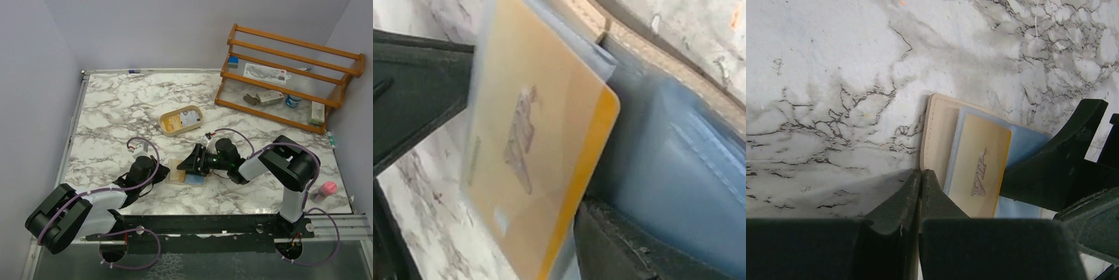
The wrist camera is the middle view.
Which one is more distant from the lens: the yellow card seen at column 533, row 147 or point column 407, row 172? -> point column 407, row 172
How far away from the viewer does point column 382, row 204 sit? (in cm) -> 39.6 cm
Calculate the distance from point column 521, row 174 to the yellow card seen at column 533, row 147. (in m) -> 0.013 m
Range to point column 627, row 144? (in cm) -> 13.5 cm
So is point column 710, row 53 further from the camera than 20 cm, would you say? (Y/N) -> N
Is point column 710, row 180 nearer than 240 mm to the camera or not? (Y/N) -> Y
